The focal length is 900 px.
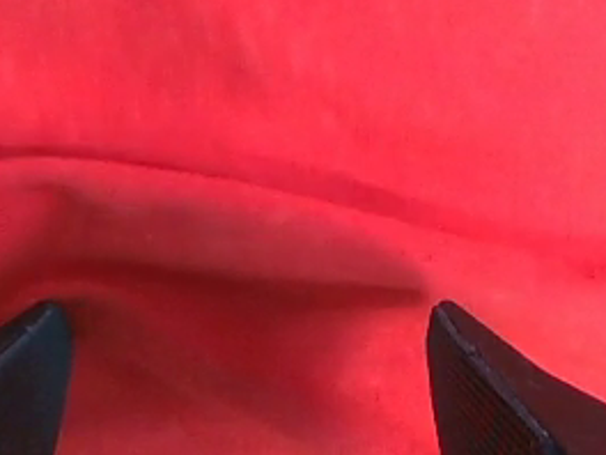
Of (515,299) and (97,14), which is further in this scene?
(515,299)

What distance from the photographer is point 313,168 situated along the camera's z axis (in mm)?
156

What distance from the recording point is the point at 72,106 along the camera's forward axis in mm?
143

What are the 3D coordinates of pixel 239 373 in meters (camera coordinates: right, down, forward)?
(-0.011, 0.026, 0.160)

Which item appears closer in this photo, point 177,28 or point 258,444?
point 177,28

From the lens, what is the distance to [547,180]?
0.553 ft

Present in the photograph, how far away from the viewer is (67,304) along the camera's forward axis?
15.0 cm

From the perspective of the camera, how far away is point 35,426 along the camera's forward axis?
5.07 inches

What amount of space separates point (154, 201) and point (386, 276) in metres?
0.044

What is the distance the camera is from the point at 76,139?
0.144 m

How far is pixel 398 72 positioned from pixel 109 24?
0.164ft

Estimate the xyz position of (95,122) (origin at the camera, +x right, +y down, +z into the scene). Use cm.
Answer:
(-3.4, -1.7, 14.5)

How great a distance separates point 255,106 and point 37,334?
5.1 cm

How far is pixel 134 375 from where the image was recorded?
157mm

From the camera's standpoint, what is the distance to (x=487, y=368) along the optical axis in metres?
0.111

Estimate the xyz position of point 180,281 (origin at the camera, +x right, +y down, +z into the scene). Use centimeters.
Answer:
(-2.1, 0.9, 15.3)

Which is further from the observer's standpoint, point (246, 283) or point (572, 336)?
point (572, 336)

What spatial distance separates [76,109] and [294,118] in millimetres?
36

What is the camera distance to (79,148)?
0.144m

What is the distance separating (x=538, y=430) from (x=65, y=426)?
3.65 inches
